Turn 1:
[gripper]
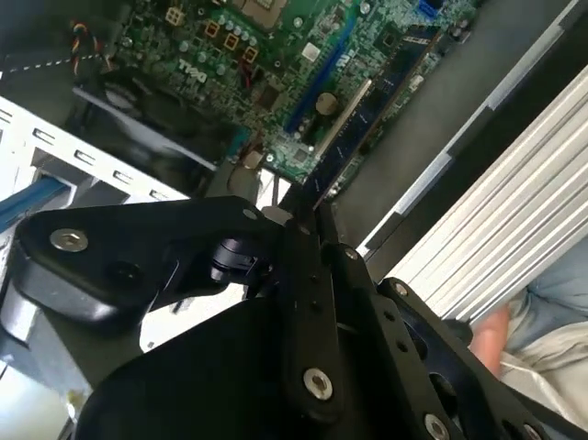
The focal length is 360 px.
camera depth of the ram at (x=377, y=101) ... 14.2 cm
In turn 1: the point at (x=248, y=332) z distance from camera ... 7.6 cm
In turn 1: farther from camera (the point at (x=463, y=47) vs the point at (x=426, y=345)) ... The point at (x=463, y=47)
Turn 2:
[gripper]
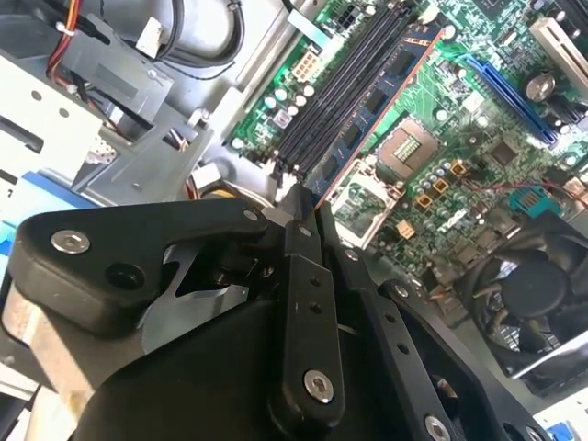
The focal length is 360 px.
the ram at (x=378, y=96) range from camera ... 14.4 cm
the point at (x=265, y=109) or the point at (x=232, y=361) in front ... The point at (x=232, y=361)
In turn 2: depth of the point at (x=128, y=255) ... 7.3 cm
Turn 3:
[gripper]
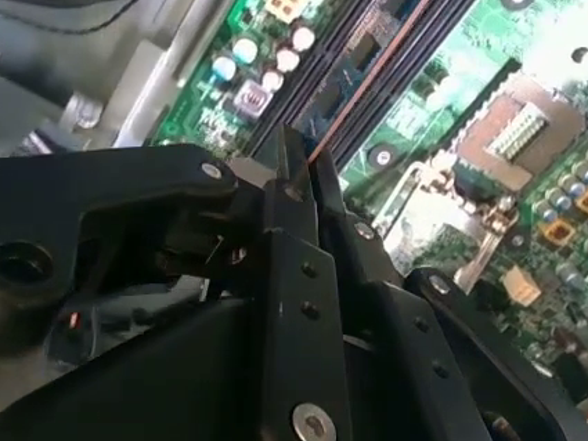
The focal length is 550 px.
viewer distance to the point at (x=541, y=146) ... 21.5 cm
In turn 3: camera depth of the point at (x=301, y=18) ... 17.8 cm
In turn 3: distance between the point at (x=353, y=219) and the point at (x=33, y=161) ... 7.3 cm
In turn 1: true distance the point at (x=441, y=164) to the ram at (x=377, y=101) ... 8.7 cm
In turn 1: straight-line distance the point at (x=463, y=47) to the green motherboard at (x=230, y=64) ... 19.8 cm
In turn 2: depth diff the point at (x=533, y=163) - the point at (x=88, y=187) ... 14.6 cm
